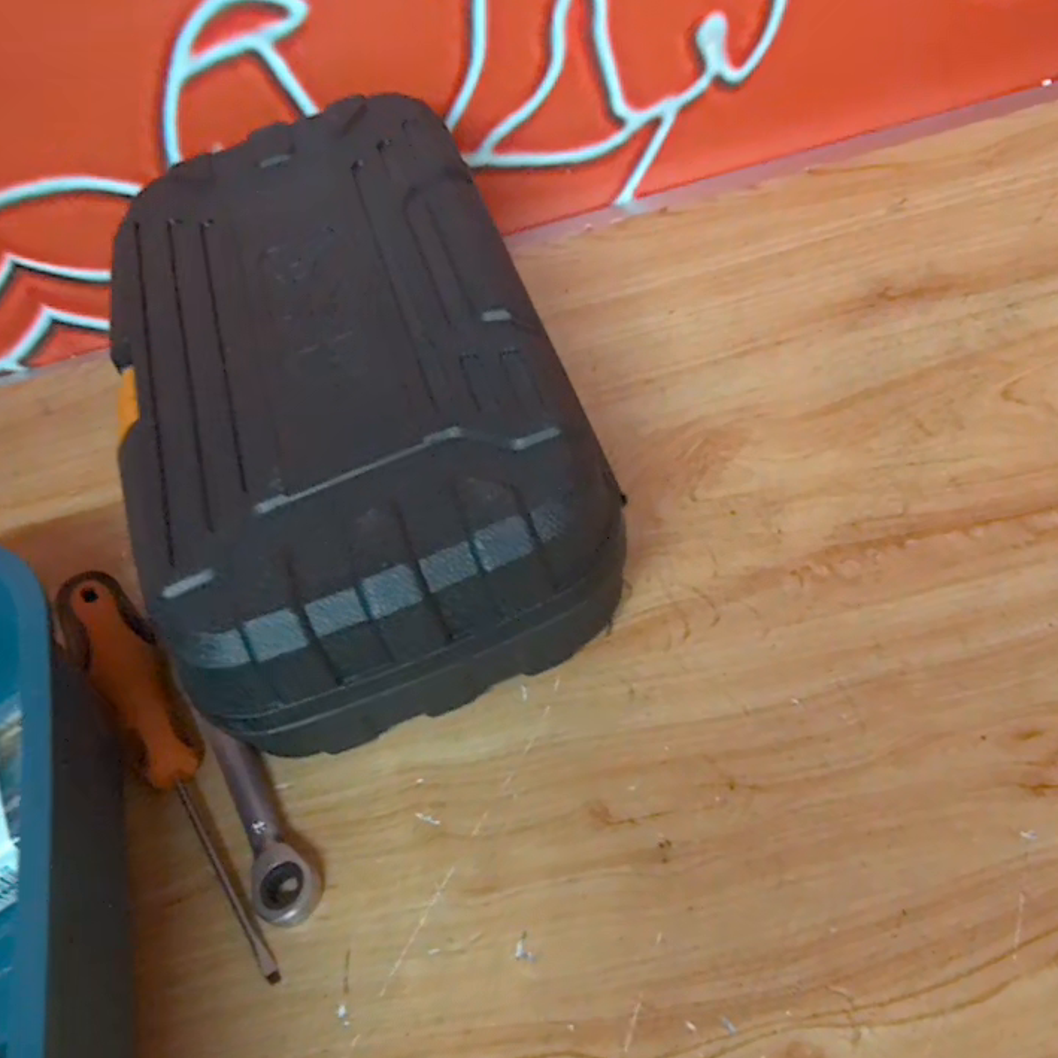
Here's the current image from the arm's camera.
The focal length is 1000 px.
the black hard case seen at 349,434 real width ... 0.136 m
depth of the orange-handled screwdriver seen at 139,699 ... 0.327 m
the black hard case seen at 349,434 depth (from camera) ... 0.304 m
Euclidean distance the ratchet seen at 270,842 to the black hard case seen at 349,434 ... 0.117 m
